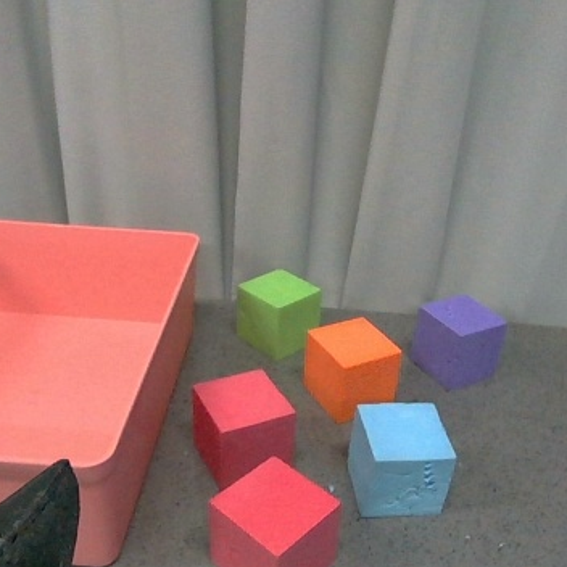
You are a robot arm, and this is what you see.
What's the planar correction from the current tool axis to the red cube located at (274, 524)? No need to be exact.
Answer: 1 centimeter left / 20 centimeters down
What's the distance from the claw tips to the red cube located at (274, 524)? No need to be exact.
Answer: approx. 29 centimeters
